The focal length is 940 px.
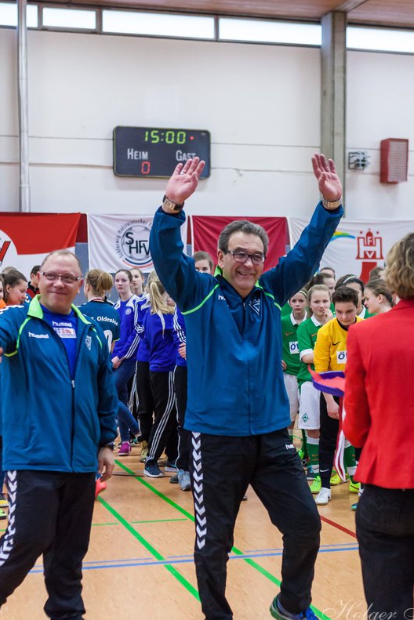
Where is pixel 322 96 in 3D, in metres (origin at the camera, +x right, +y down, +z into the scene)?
(1.89, -3.48, 15.57)

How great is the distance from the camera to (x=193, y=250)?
14856mm

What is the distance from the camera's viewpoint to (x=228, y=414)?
12.0 ft

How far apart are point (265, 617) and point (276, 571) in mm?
742

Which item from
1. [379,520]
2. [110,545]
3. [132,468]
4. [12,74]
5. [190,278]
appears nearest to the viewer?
[379,520]

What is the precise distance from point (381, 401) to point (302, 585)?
1.56 m

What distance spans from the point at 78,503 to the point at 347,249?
11.9 metres

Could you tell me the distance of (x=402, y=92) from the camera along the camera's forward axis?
15.9 meters

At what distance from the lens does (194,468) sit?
377 cm

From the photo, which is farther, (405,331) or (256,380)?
(256,380)

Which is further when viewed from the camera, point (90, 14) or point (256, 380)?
point (90, 14)

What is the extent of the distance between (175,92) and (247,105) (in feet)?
3.93

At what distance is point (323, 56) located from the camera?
15.6m

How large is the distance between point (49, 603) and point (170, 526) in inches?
86.8

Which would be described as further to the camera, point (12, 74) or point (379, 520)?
point (12, 74)

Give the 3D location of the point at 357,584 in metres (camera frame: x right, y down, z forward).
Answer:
(0.76, 1.39, 4.70)

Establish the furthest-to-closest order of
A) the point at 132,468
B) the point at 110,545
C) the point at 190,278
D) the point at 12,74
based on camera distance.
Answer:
the point at 12,74, the point at 132,468, the point at 110,545, the point at 190,278

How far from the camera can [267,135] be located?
15.4m

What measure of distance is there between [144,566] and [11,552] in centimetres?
153

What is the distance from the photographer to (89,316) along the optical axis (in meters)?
7.65

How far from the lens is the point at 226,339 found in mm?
3707

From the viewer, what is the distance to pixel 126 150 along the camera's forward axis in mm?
14819

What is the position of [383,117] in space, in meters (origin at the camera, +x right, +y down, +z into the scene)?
(2.92, -3.18, 15.82)
